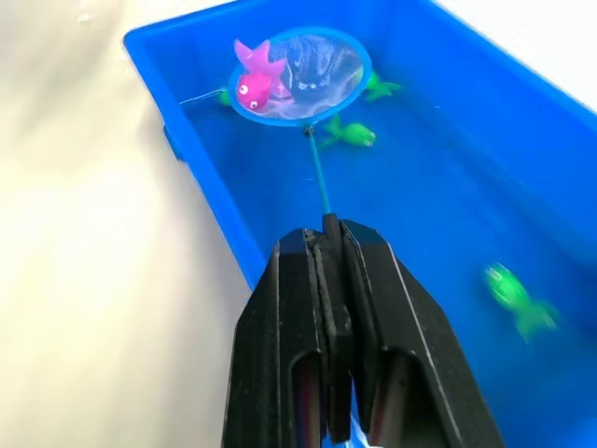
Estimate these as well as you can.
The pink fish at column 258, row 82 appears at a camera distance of 20 centimeters.
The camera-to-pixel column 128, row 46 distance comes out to 24 centimeters.
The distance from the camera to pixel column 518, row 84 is 21 centimeters.
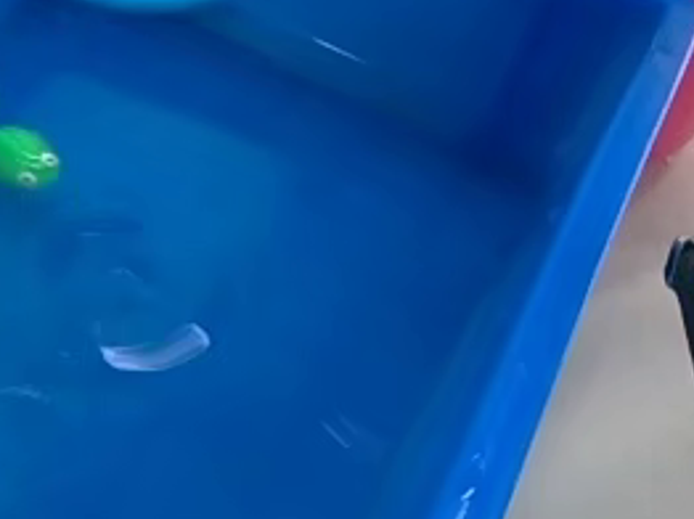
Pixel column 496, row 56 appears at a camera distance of 30 centimeters.
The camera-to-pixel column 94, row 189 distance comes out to 26 centimeters.
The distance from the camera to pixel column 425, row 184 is 30 centimeters.
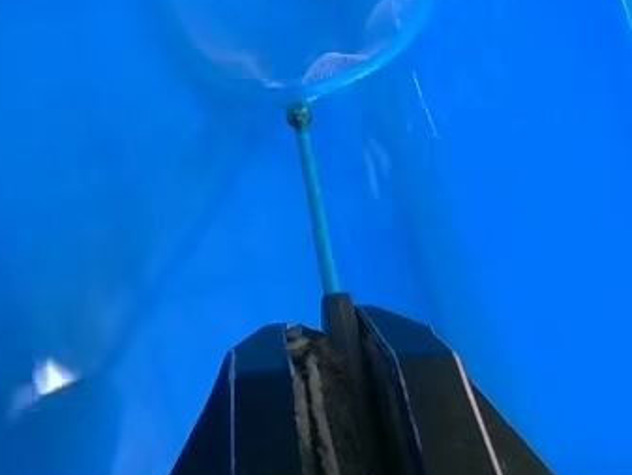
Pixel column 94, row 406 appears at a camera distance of 14 centimeters.
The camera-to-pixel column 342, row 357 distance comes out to 8 centimeters.
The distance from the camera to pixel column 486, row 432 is 7 centimeters.
